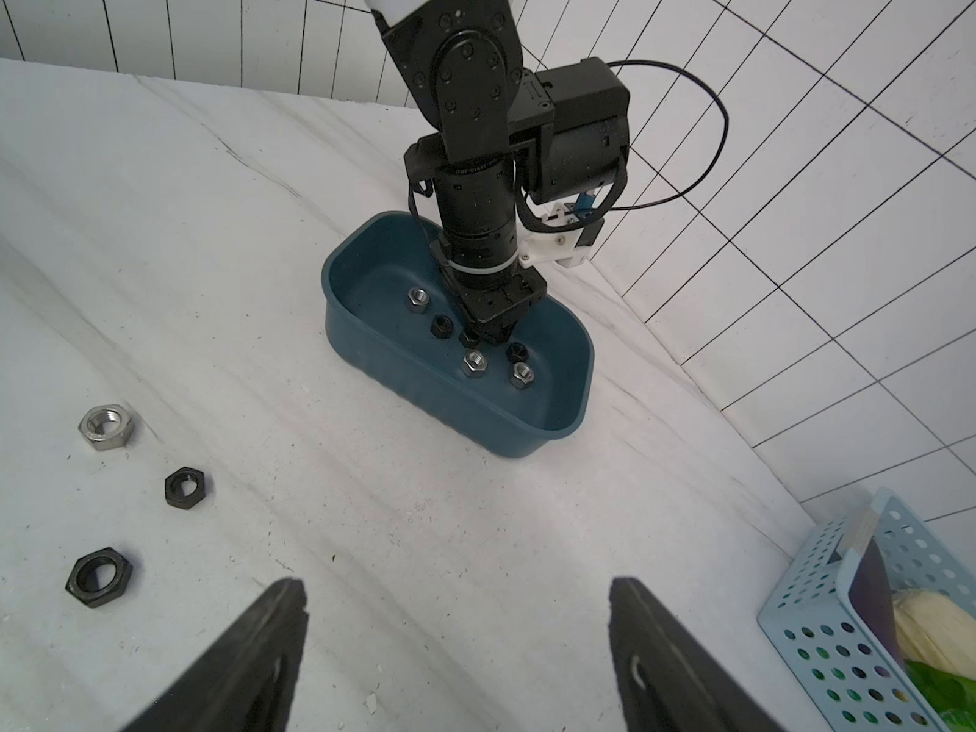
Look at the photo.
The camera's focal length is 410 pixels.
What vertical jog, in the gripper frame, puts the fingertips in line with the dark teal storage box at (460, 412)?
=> 10 cm down.
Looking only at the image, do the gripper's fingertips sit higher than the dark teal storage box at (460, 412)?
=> No.
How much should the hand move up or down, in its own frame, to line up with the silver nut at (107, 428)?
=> 6 cm down.
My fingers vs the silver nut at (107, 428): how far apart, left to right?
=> 23 cm left.
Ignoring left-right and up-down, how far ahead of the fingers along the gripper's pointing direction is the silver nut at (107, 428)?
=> Roughly 16 cm.
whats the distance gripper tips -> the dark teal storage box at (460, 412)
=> Roughly 25 cm.
